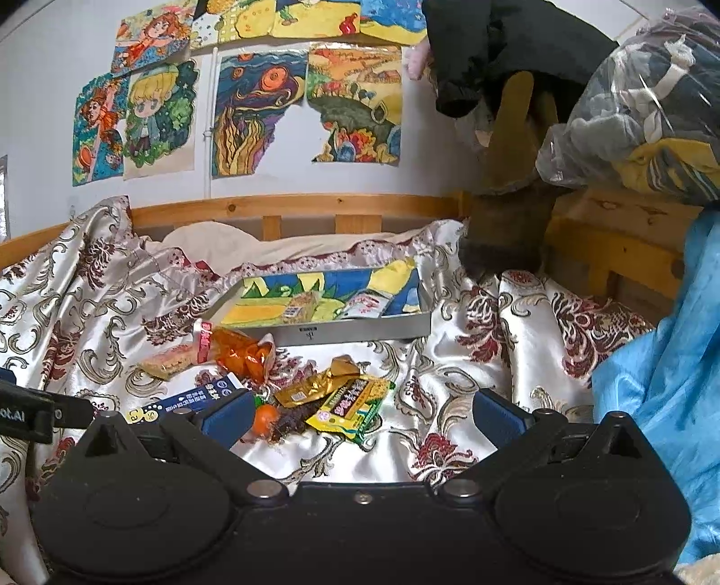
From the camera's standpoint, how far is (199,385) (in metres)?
0.363

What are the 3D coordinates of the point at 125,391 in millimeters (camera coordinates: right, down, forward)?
(-296, 100, 332)

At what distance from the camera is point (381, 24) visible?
0.691 meters

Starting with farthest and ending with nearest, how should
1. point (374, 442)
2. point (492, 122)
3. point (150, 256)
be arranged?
point (150, 256) > point (492, 122) > point (374, 442)

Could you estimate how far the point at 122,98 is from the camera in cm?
68.1

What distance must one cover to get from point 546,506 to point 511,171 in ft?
1.649

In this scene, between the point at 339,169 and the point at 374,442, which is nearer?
the point at 374,442

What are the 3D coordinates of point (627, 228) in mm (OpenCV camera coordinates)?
(373, -117, 359)

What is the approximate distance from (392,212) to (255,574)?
86.3 cm

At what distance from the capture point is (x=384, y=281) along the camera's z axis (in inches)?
25.62

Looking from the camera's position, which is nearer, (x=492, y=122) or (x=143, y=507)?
(x=143, y=507)

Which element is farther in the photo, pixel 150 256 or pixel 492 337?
pixel 150 256

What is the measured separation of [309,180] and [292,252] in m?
0.236

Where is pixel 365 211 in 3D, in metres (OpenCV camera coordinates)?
(0.003, -0.254, 0.836)

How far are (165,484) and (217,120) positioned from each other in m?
0.982

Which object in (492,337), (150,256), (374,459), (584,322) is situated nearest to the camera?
(374,459)

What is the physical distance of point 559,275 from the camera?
0.496 m

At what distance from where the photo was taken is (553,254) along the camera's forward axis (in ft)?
1.695

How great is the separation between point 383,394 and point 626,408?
24.4 cm

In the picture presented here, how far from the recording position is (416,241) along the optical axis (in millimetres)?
765

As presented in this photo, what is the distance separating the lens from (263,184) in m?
0.845

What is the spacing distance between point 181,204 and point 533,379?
0.891 metres

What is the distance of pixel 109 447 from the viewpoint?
6.5 centimetres
